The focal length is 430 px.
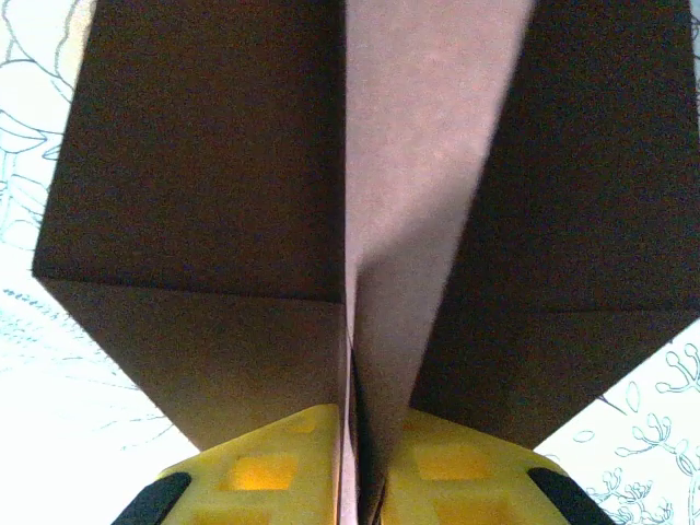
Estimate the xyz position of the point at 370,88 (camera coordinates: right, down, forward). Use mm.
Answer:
(3, -30, 73)

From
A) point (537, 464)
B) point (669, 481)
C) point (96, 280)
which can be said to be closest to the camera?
point (537, 464)

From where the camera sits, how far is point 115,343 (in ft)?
0.297

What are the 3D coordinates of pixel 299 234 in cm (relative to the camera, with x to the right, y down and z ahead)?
(-1.1, -0.5, 8.5)

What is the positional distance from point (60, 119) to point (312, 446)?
0.072 m

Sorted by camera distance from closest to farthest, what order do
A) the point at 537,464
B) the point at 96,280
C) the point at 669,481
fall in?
the point at 537,464
the point at 96,280
the point at 669,481

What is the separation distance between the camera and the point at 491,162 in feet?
0.262

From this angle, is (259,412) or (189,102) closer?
(189,102)

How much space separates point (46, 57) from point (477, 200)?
0.259 ft

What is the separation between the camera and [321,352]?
0.092 metres

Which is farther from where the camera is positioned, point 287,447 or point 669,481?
point 669,481

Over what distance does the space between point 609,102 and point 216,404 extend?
4.06 inches

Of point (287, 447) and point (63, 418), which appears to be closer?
point (287, 447)

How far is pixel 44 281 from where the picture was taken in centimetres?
8.3

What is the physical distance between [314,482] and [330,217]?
47mm

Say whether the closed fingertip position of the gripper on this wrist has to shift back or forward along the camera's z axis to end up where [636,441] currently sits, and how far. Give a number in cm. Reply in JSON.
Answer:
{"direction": "forward", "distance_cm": 3.0}

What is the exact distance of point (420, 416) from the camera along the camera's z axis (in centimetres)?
8.2

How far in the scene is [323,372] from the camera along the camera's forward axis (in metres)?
0.094

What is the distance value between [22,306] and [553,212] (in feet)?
0.355

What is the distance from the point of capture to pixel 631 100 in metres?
0.082

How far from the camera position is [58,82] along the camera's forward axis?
0.072 meters

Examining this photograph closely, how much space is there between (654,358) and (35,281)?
0.485ft

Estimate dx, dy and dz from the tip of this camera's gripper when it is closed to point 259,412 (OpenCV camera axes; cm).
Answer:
(-2.3, -0.1, 0.5)

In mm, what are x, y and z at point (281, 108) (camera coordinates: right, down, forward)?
(-13, -28, 78)

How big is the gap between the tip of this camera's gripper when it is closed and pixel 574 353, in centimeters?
5.1

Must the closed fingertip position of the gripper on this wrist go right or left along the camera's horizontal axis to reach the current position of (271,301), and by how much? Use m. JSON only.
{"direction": "left", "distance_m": 0.018}

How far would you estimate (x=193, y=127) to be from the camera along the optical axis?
0.256 feet
